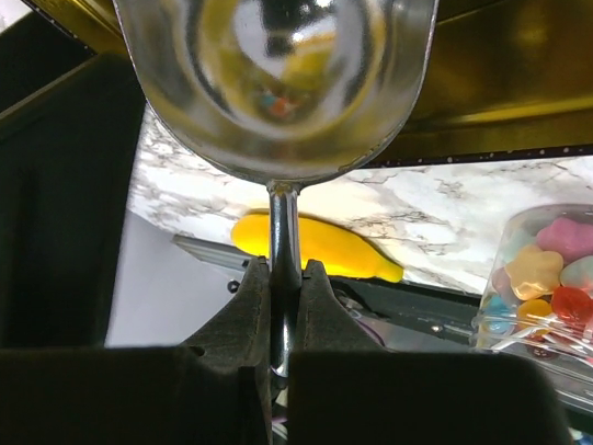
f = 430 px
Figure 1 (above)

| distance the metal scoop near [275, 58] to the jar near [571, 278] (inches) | 6 |
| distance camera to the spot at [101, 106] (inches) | 4 |
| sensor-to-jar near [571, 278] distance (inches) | 6 |
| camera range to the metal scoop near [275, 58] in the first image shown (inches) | 3 |
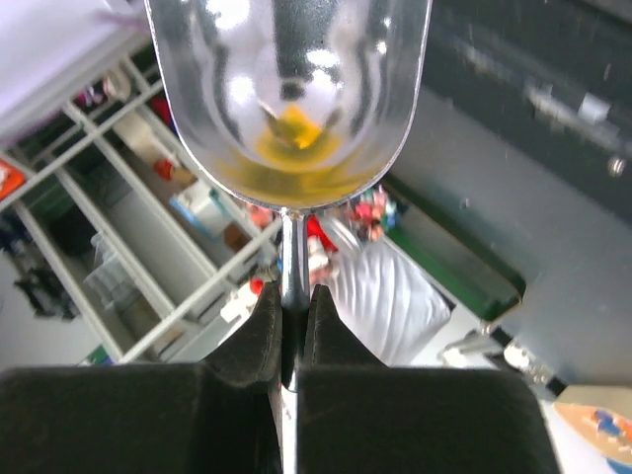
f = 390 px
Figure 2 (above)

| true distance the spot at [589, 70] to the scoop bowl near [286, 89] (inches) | 9 |
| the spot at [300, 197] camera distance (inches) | 4 |
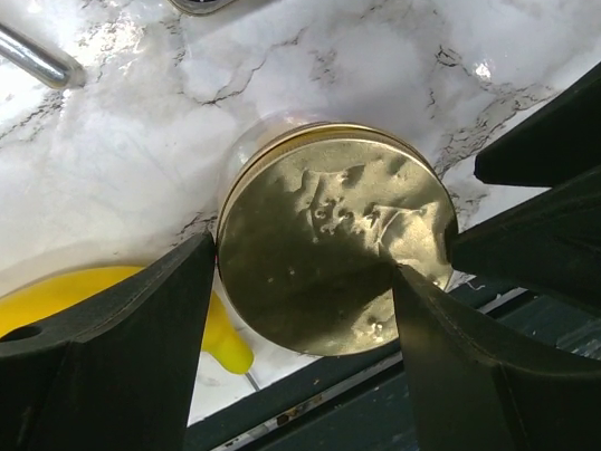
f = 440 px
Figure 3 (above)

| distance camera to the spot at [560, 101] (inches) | 5 |
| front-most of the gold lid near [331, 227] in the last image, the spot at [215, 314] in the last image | gold lid near [331, 227] in the last image |
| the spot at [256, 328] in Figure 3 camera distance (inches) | 6 |
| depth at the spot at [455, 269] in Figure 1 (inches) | 11 |
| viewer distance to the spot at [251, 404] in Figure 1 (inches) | 2 |
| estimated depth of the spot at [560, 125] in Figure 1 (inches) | 4 |
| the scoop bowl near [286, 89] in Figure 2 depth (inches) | 4 |
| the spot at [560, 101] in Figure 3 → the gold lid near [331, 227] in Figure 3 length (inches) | 3 |
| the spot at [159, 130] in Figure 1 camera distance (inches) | 12 |
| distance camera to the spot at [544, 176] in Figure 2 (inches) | 12 |
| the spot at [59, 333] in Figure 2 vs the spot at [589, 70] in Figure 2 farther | spot at [59, 333] in Figure 2 |
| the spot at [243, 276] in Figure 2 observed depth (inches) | 90 |
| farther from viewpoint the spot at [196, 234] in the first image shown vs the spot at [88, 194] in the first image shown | spot at [196, 234] in the first image shown |
